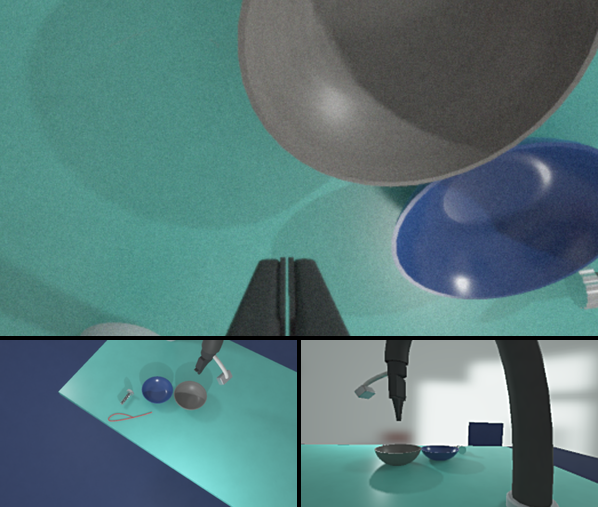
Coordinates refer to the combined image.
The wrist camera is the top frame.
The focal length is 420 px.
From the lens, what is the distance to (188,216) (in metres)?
0.317

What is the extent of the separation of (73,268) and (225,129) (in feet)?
0.664

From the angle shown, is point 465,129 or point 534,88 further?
point 465,129

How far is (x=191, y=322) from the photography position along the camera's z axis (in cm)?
41.5

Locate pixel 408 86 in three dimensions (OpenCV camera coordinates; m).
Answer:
(0.062, -0.047, 0.241)

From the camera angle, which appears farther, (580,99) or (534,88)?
(580,99)

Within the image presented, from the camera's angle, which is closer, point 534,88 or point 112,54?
point 534,88

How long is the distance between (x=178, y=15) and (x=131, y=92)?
0.058 metres

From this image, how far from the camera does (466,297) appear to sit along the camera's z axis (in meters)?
0.323

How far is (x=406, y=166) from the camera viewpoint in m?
0.233

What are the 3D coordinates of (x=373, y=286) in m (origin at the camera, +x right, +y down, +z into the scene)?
(0.067, 0.106, 0.380)

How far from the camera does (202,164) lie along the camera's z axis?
0.284 meters

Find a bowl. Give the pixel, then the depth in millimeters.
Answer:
[416, 56], 232 millimeters

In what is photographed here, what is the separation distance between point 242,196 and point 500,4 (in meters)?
0.198

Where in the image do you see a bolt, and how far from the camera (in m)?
(594, 282), 0.333 m

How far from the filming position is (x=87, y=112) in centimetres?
25.6

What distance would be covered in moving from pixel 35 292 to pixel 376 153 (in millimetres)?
337

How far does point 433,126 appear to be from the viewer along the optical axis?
23.8cm

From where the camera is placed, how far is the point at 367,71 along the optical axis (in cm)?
23.7
